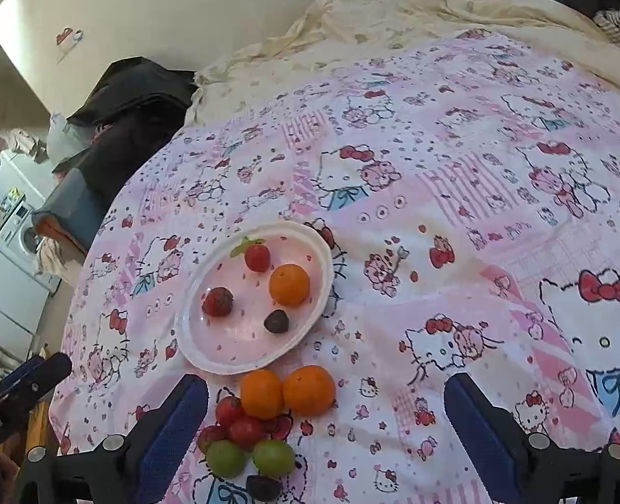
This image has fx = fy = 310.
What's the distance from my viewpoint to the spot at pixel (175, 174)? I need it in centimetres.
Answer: 66.1 cm
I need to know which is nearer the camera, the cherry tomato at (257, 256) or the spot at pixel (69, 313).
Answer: The cherry tomato at (257, 256)
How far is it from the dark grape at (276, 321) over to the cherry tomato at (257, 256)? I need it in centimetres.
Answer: 9.6 cm
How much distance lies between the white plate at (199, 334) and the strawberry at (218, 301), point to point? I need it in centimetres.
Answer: 4.7 cm
